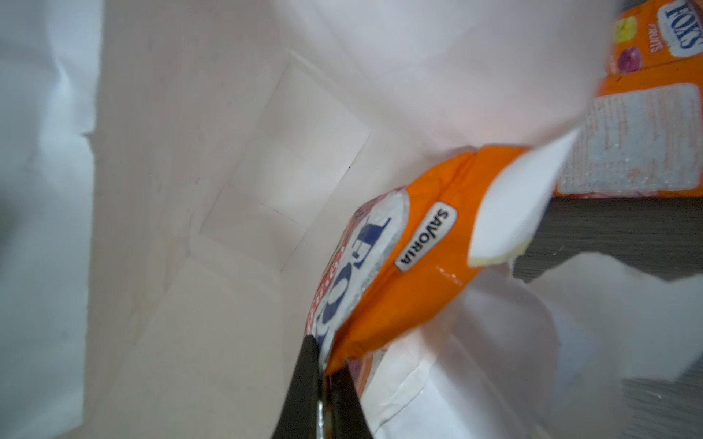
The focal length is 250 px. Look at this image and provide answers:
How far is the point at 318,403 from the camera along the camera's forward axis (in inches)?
2.44

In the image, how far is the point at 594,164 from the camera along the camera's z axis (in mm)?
156

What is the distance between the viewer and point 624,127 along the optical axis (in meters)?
0.150

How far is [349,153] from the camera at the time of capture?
0.295 meters

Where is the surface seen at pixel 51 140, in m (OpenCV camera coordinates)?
(-0.072, -0.019, 0.062)

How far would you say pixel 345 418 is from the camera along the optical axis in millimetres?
60

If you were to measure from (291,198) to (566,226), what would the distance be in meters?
0.267

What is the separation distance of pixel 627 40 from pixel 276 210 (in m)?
0.330

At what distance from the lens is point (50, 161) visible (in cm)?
6.4

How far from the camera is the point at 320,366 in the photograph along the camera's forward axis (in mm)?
73

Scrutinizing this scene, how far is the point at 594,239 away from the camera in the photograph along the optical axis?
0.167 meters

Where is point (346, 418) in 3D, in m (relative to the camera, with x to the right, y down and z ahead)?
(0.003, 0.046, 0.061)

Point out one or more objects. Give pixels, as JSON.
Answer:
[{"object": "orange packet", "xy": [418, 266]}]
